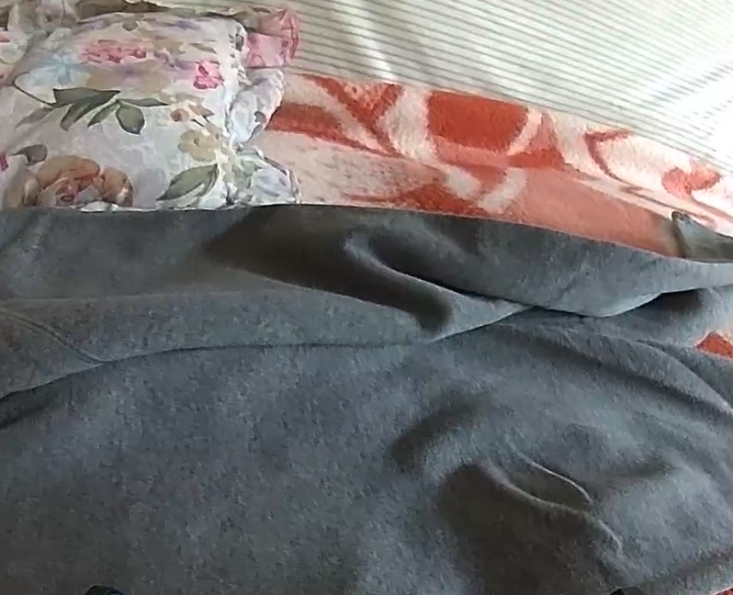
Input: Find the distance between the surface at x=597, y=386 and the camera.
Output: About 0.310 m.
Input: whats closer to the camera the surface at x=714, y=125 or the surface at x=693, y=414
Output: The surface at x=693, y=414.
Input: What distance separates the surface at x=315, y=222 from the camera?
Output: About 0.334 m.
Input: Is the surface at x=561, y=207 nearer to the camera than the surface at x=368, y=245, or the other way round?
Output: The surface at x=368, y=245.
